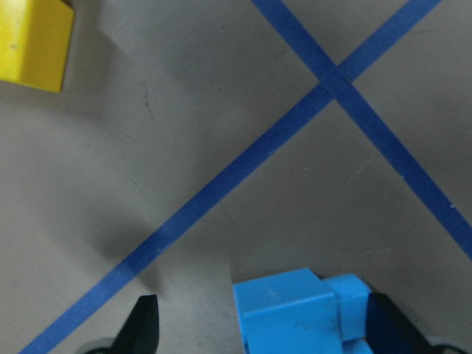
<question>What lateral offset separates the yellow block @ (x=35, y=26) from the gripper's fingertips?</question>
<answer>Left by 8.8cm</answer>
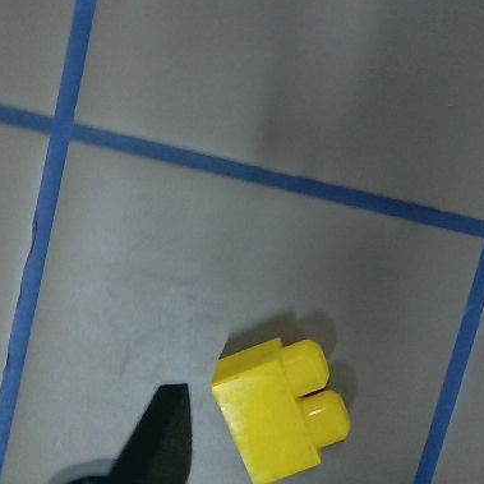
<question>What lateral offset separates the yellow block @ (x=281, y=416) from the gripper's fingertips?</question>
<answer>Left by 3.7cm</answer>
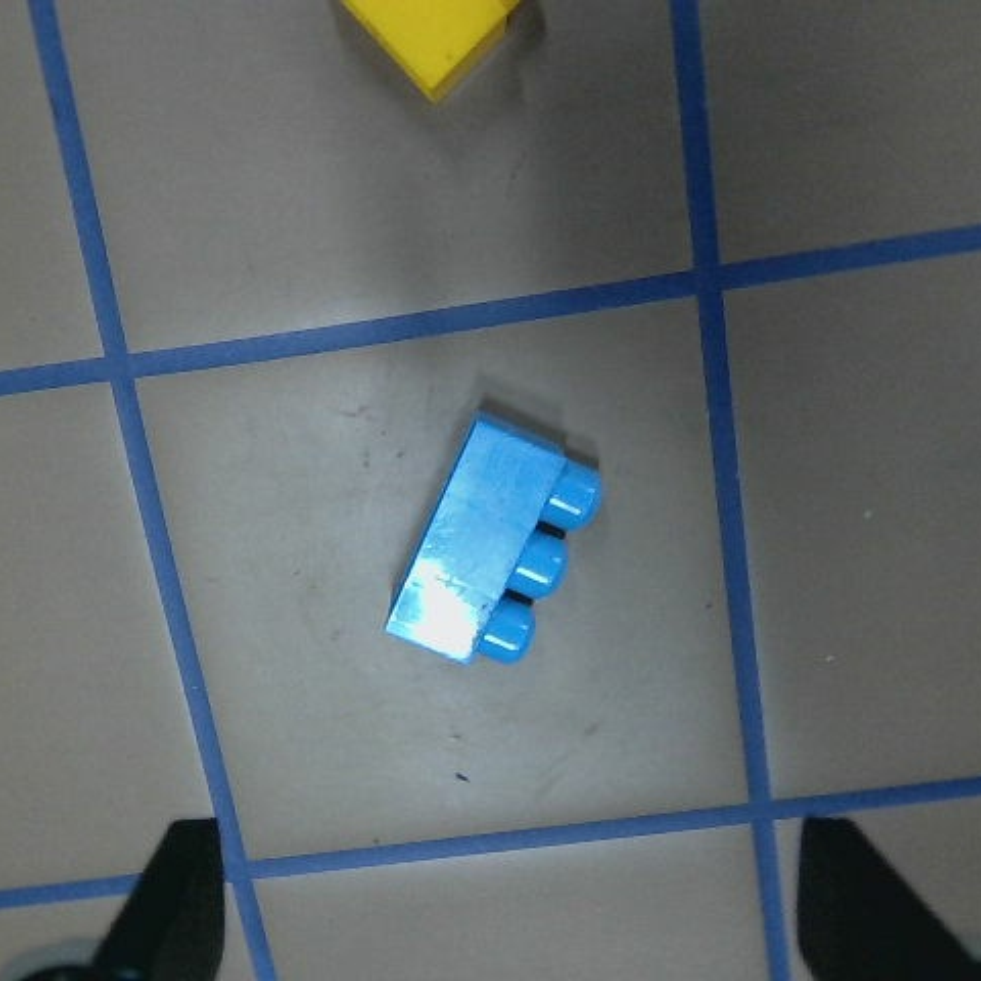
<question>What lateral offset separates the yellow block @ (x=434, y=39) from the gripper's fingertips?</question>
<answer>Left by 1.7cm</answer>
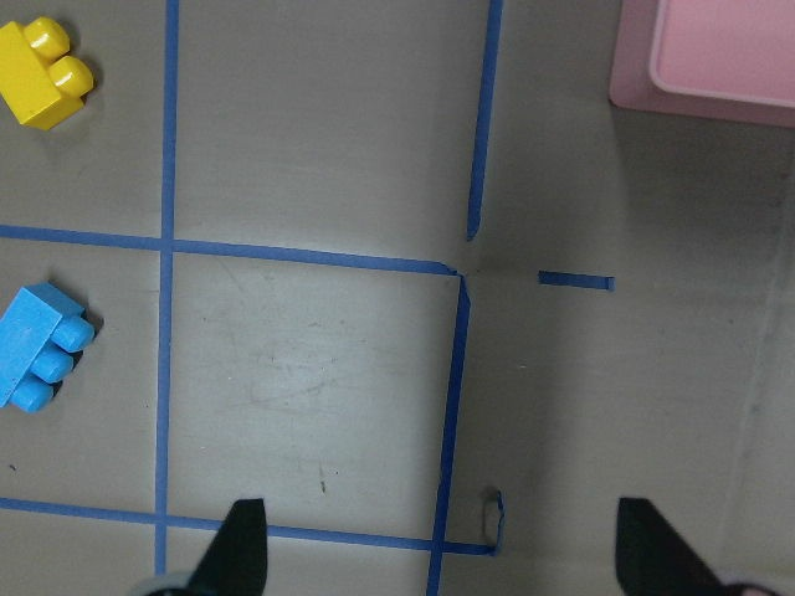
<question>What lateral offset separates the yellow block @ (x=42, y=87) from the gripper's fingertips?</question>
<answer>Left by 27.1cm</answer>
